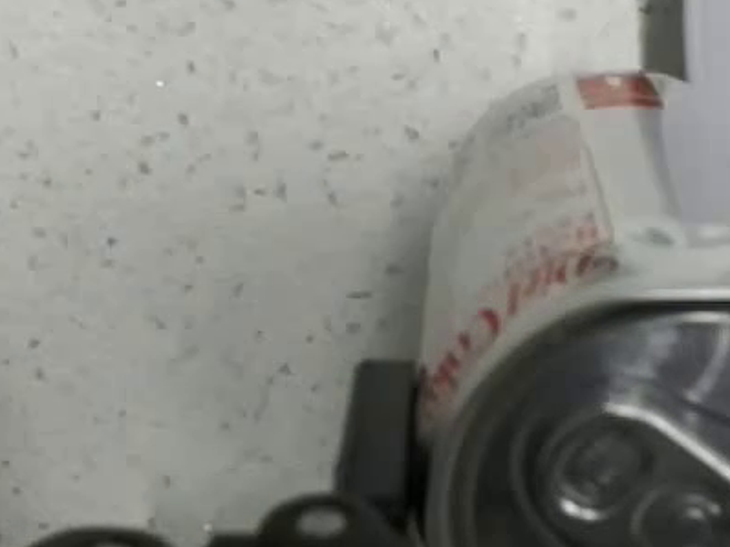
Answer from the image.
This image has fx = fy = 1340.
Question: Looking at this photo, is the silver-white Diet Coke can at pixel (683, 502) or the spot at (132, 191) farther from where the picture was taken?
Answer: The spot at (132, 191)

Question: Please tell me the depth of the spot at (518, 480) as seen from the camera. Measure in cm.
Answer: 14.7 cm

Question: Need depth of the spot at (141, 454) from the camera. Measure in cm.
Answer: 30.0 cm

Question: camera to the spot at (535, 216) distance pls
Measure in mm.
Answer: 166 mm

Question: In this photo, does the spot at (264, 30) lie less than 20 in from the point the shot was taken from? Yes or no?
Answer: Yes

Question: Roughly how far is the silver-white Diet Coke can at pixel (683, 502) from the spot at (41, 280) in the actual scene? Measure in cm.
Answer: 18.0 cm

